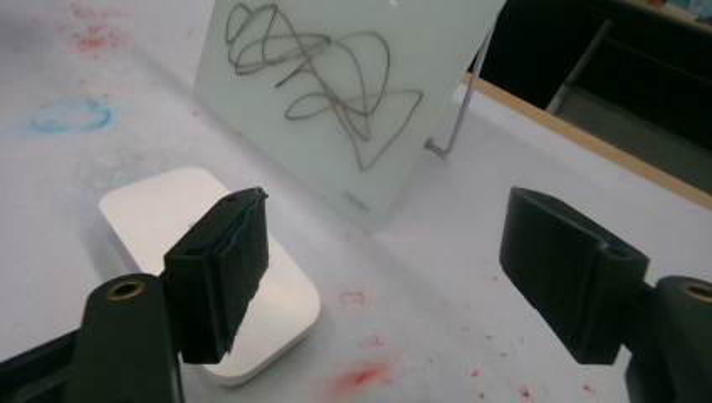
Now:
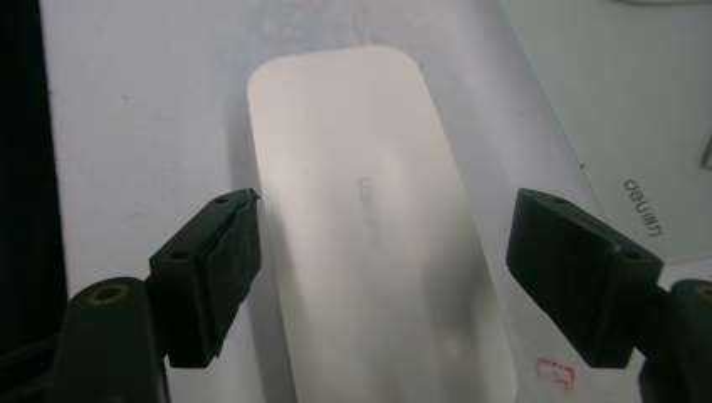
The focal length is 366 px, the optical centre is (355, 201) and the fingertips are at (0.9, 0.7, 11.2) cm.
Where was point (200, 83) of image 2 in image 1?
[53, 227]
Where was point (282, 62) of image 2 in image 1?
[119, 193]
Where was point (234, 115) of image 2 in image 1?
[87, 238]
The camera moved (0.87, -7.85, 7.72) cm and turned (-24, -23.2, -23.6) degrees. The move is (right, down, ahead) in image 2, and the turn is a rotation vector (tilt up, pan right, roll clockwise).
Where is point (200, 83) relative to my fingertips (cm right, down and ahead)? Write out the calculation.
In image 1: (53, 227)
Lens distortion: small
With the camera's turn undone = (53, 227) rotated by (24, 23.2, 23.6) degrees = (269, -5)
Parallax in y = -5 − 83 = -88 px
Pixels from centre = -5 − 201 = -206 px
Depth = (focal length × move down − pixels from centre × move ahead) / parallax = (366 × (-7.85) − (-206) × 7.72) / (-88) = (-2873.1 − (-1590.32)) / (-88) = -1282.78 / (-88) = 14.6 cm
Right of the camera = (x − centre x) × depth / focal length = (200 − 355) × 14.6 / 366 = -6.2 cm
Down from the camera = (y − centre y) × depth / focal length = (83 − 201) × 14.6 / 366 = -4.7 cm
From the fingertips = (right, down, depth) − fingertips = (-6.2, -4.7, 14.6) − (0.9, 0.7, 11.2) = (-7.1, -5.4, 3.4) cm
Between the fingers? no
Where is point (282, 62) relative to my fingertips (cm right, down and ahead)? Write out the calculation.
In image 1: (119, 193)
Lens distortion: small
With the camera's turn undone = (119, 193) rotated by (24, 23.2, 23.6) degrees = (326, -22)
Parallax in y = -22 − 62 = -84 px
Pixels from centre = -22 − 201 = -223 px
Depth = (focal length × move down − pixels from centre × move ahead) / parallax = (366 × (-7.85) − (-223) × 7.72) / (-84) = (-2873.1 − (-1721.56)) / (-84) = -1151.54 / (-84) = 13.7 cm
Right of the camera = (x − centre x) × depth / focal length = (282 − 355) × 13.7 / 366 = -2.7 cm
Down from the camera = (y − centre y) × depth / focal length = (62 − 201) × 13.7 / 366 = -5.2 cm
From the fingertips = (right, down, depth) − fingertips = (-2.7, -5.2, 13.7) − (0.9, 0.7, 11.2) = (-3.6, -5.9, 2.5) cm
Between the fingers? no
